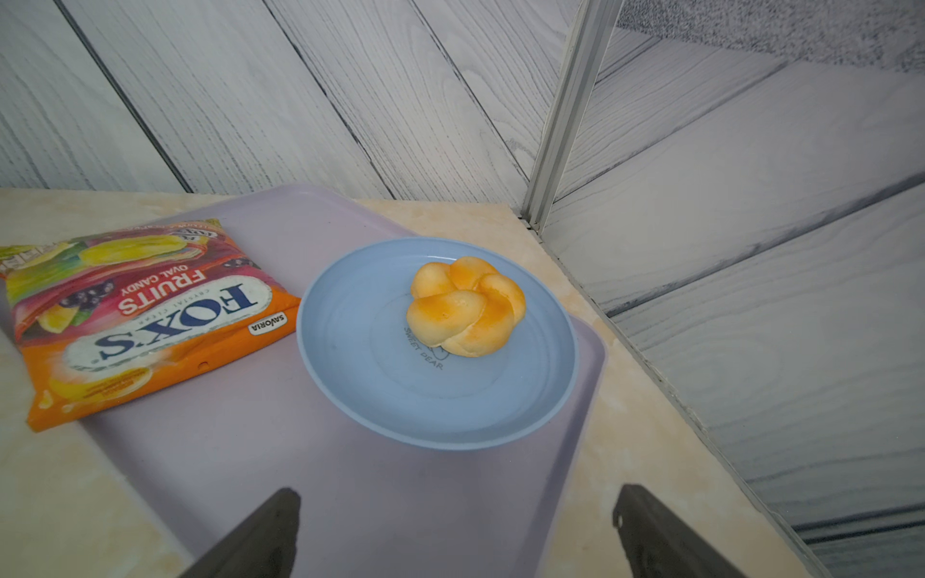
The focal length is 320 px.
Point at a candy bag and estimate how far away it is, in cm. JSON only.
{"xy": [139, 320], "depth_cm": 17.5}
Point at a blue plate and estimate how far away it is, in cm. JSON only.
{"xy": [376, 381], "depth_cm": 19.1}
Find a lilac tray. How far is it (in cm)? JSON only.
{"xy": [225, 451], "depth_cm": 16.1}
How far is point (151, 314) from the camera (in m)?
0.18
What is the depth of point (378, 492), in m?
0.16
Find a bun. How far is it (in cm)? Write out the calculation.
Position in the image: (465, 304)
Edge pixels: (410, 289), (519, 322)
Size in pixels = sqrt((519 - 410)^2 + (322 - 289)^2) = 114 px
True size ≈ 7.8 cm
Depth = focal length * true size / size in pixels = 320 * 7.8 / 114 = 21.9 cm
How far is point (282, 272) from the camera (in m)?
0.26
